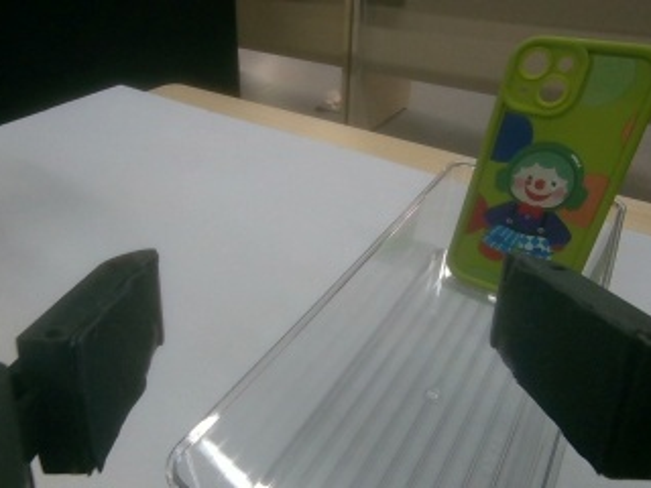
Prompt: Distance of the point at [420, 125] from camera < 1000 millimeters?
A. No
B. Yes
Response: A.

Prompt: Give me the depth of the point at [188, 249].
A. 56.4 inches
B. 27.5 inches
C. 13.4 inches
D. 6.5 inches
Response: C.

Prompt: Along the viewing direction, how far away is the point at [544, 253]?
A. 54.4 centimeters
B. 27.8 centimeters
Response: B.

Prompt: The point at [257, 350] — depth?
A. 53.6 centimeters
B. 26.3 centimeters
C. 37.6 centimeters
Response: B.

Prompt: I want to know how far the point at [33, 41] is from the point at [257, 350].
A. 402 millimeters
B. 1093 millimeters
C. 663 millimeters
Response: B.

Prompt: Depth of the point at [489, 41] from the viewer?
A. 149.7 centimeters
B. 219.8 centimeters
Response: A.

